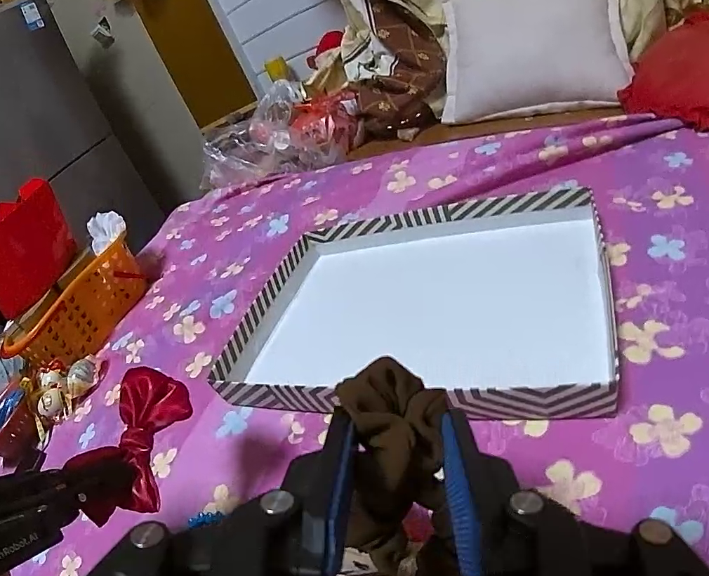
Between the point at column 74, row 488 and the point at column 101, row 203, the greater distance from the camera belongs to the point at column 101, row 203.
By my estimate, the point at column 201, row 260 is 71 centimeters from the camera.
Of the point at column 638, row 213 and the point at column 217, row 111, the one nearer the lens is the point at column 638, row 213.
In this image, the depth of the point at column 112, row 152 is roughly 137 centimeters.
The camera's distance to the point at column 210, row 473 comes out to 33 centimeters.
